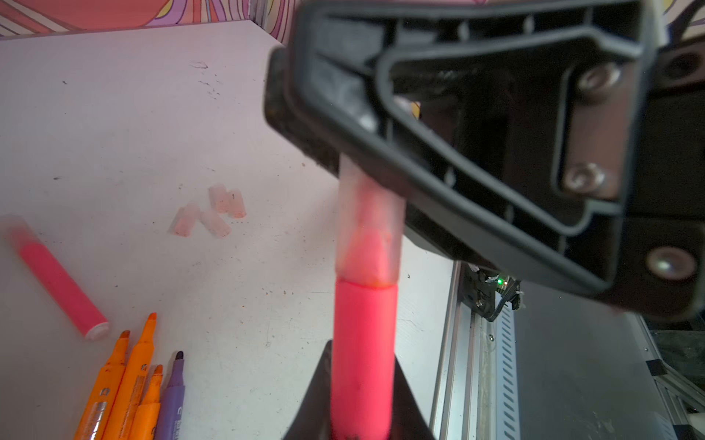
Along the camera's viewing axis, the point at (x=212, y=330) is 24.6 cm out.
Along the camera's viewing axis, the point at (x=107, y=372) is 19.1 cm out.
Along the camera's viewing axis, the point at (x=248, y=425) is 21.9 cm out.
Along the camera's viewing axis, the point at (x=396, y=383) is 7.3 cm out.
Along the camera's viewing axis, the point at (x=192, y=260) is 27.2 cm out.
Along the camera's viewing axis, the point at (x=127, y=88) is 36.3 cm out.
